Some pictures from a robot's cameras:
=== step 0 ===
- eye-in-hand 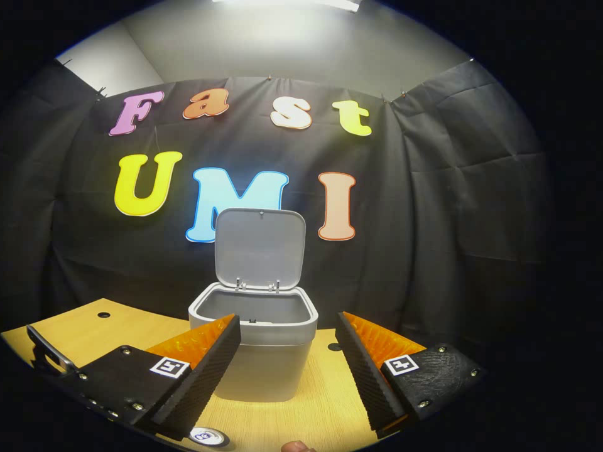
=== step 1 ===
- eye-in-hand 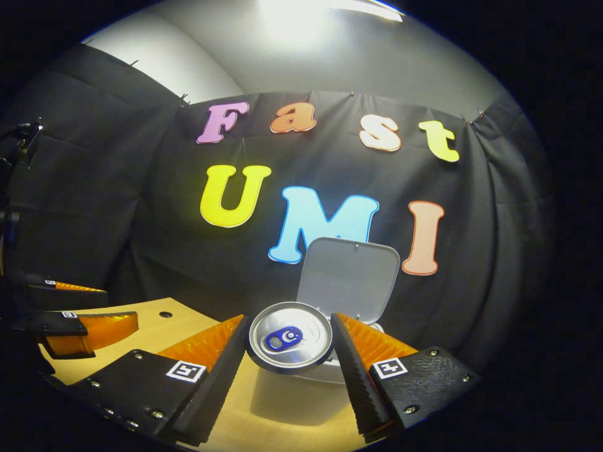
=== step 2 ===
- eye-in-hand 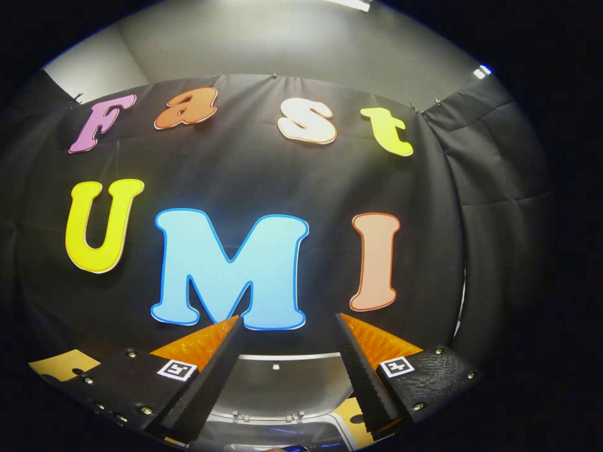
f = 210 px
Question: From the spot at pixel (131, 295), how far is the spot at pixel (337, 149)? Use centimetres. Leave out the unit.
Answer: 69.9

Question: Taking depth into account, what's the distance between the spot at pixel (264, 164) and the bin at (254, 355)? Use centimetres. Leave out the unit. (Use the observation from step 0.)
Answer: 68.1

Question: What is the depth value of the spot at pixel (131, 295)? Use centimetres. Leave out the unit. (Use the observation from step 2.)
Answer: 31.2

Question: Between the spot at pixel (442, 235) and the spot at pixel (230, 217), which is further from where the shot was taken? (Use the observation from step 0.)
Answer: spot at pixel (442, 235)

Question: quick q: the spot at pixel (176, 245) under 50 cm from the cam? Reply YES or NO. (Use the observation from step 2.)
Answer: YES.

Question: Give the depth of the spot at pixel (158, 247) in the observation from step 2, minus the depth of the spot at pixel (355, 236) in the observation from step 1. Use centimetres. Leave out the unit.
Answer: -28.5

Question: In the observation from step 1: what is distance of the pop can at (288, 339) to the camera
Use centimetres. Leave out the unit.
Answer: 12.0

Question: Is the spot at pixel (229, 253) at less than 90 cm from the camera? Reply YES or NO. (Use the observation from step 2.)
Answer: YES.

